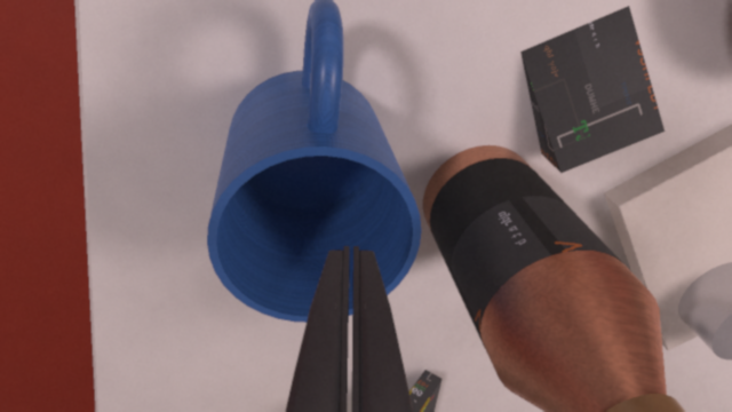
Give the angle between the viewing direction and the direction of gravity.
32°
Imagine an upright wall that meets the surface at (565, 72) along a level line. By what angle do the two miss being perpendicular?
21°
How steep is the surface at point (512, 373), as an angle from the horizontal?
60°
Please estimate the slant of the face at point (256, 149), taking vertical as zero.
0°
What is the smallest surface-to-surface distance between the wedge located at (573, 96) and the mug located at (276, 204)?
72 mm
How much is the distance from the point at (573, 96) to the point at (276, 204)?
151 mm
